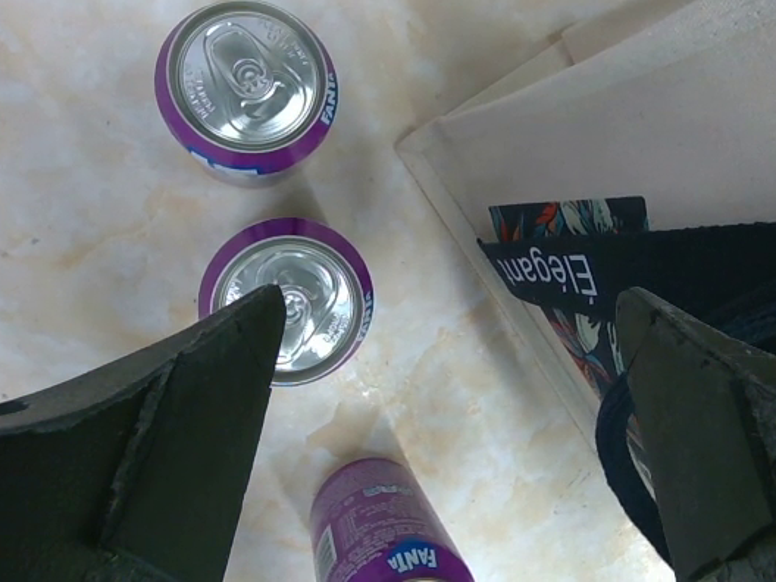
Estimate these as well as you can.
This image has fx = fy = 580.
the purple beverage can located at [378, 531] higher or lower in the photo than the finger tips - Lower.
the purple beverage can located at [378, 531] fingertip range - 15 cm.
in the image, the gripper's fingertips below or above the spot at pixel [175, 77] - Below.
